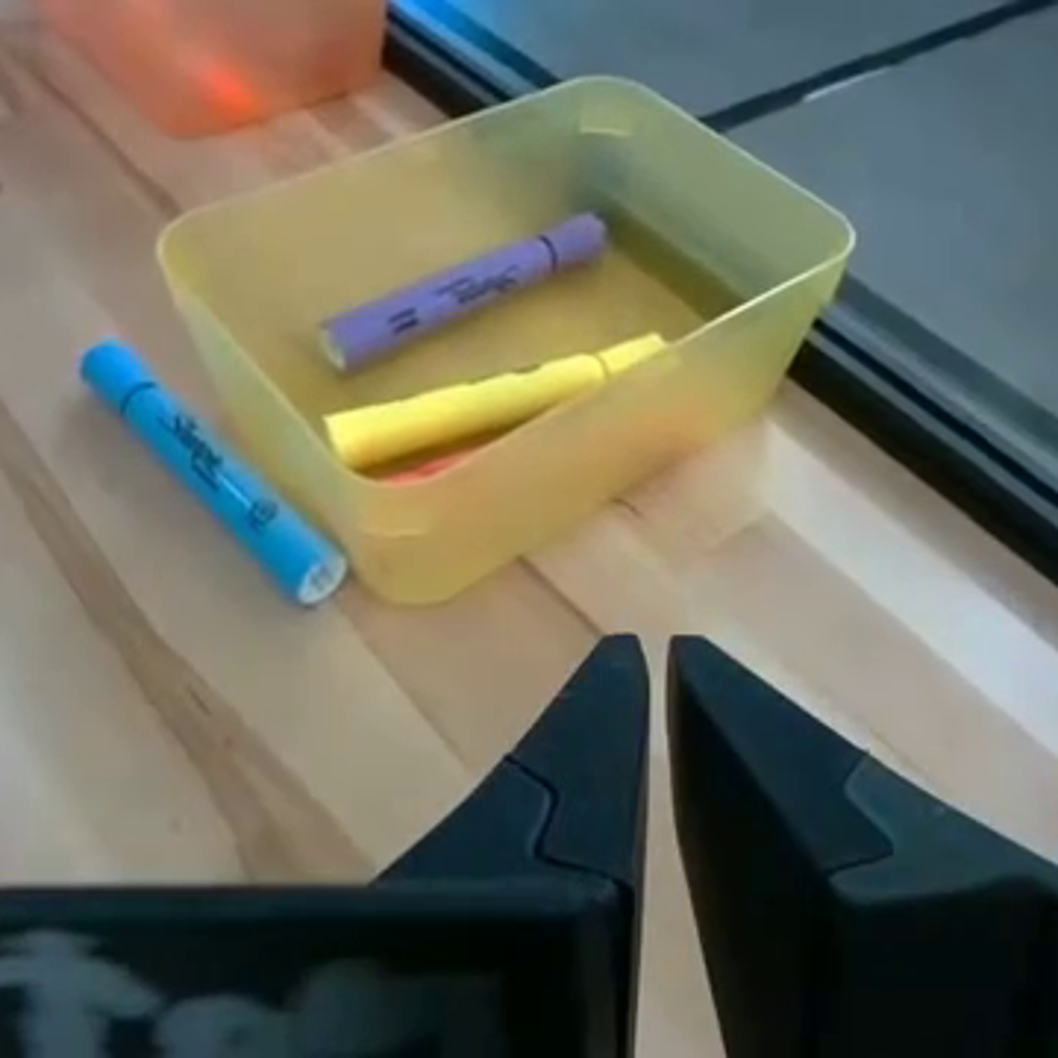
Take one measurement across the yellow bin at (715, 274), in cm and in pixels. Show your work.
Physical size ≈ 13.5 cm
Edges: (429, 133), (630, 482)
Apparent size = √((630 − 429)² + (482 − 133)²) = 403 px
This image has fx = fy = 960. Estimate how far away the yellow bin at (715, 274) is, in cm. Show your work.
Distance from the camera = focal length × physical size / apparent size = 960 × 13.5 / 403 = 32.2 cm
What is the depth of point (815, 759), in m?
0.075
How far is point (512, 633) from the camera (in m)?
0.276
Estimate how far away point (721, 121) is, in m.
2.081
